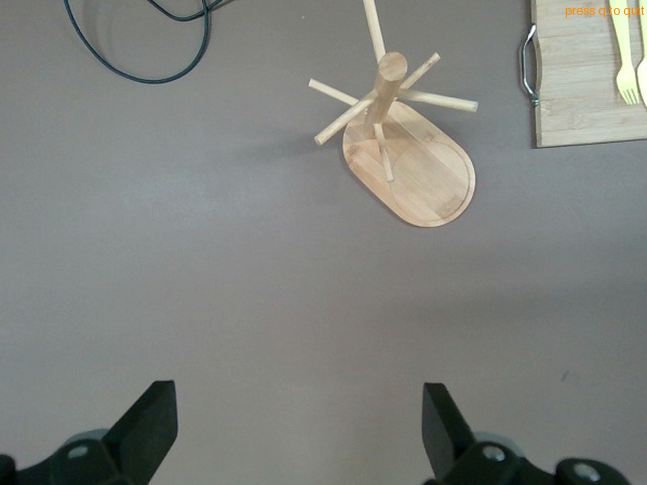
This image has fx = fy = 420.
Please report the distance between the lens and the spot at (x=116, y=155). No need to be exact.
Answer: About 66 centimetres
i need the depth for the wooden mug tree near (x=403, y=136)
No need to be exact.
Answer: About 63 centimetres
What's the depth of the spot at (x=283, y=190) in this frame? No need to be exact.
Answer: About 65 centimetres
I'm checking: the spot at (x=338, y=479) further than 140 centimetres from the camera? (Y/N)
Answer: N
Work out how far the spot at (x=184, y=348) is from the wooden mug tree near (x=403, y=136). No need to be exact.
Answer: About 48 centimetres
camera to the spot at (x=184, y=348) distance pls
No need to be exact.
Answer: About 68 centimetres
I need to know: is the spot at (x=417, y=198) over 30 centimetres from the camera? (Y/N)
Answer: Y
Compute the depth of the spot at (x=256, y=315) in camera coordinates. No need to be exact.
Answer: About 67 centimetres
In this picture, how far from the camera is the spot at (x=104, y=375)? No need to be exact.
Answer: About 69 centimetres
